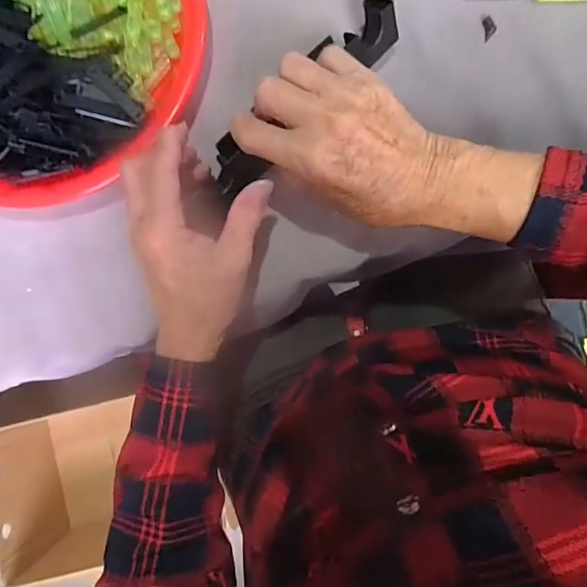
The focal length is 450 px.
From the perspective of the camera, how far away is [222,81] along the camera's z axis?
34.1cm

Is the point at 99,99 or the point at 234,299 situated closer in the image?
the point at 234,299

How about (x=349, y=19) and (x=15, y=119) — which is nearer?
(x=15, y=119)

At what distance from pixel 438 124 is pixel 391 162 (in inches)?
3.89

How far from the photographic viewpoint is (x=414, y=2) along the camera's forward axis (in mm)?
338

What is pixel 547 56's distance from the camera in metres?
0.33

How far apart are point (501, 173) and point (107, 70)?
28.0cm

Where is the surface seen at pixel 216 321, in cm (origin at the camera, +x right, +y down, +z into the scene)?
(-4.9, 1.7, 28.5)

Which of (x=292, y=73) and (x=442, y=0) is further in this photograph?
(x=442, y=0)

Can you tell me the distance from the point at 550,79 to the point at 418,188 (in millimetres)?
166

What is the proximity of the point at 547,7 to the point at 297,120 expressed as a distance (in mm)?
233

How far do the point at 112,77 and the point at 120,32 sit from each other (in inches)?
1.44

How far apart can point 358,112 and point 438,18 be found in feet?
0.51

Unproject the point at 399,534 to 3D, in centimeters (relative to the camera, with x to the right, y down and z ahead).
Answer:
(5.2, 11.9, 22.5)

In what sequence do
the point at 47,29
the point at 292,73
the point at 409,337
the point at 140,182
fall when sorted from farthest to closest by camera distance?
1. the point at 409,337
2. the point at 47,29
3. the point at 140,182
4. the point at 292,73

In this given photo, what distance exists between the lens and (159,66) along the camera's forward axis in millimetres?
333

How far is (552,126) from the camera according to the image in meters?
0.33

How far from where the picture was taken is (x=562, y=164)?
0.25 m

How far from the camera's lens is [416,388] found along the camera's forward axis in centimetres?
30.2

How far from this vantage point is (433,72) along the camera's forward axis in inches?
13.03

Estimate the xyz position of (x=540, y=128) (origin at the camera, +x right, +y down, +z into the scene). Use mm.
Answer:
(179, -120, 328)

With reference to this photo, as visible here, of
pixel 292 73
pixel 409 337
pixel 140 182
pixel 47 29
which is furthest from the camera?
pixel 409 337

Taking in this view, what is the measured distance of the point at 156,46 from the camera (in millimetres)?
333
